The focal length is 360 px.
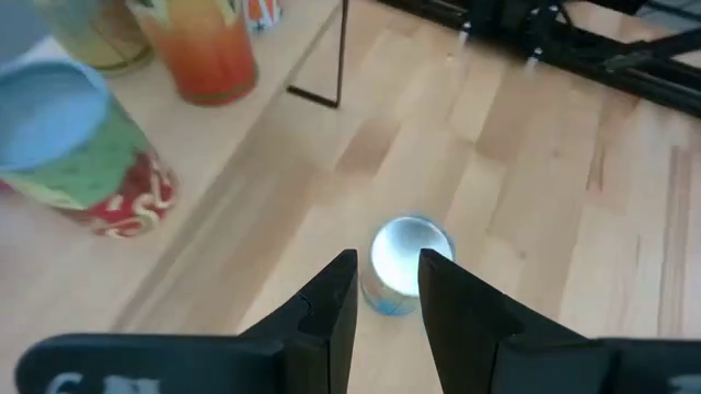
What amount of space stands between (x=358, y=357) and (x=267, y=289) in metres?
0.110

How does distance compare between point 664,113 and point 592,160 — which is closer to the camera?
point 592,160

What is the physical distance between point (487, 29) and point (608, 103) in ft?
0.655

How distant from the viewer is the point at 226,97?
26.3 cm

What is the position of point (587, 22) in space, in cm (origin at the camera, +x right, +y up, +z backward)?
(37.7, 28.8, -56.5)

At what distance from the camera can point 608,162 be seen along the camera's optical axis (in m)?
0.448

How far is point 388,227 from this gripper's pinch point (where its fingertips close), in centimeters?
17.6

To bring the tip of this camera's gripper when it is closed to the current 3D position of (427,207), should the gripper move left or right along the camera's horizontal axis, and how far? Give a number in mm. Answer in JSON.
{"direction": "right", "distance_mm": 74}

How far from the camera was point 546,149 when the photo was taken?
0.452 meters

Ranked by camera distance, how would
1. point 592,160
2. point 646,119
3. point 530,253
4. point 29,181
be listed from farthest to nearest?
1. point 646,119
2. point 592,160
3. point 530,253
4. point 29,181

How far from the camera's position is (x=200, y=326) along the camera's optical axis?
13.17 inches

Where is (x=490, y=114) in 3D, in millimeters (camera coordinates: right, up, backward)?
(182, 116, -473)

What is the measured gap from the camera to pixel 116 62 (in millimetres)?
265

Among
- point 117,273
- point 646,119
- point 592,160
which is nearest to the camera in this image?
point 117,273

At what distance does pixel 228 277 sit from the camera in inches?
14.04

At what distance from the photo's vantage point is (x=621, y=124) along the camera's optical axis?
1.568 feet

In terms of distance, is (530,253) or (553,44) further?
(553,44)

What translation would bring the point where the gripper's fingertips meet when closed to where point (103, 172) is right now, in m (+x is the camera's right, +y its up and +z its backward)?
(-0.131, 0.033, -0.060)

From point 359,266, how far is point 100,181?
0.250 m

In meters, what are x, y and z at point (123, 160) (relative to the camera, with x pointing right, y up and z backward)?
(-0.116, 0.020, -0.177)

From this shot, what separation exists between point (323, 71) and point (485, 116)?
0.748 feet

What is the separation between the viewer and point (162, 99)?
10.62 inches

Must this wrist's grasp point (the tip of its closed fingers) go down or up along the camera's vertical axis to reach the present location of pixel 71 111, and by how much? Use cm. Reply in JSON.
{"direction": "up", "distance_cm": 6.1}

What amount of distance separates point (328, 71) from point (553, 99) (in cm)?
31.7

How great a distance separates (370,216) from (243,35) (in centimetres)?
22.3

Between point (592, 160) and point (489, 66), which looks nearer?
point (592, 160)

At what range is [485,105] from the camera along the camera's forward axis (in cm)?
47.9
